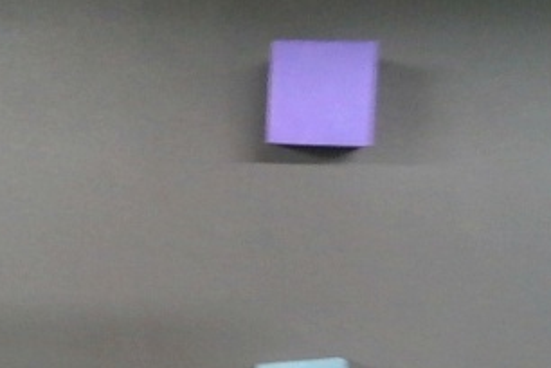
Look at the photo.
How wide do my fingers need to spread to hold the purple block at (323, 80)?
About 6.3 cm
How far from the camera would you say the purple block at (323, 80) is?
About 41.4 cm
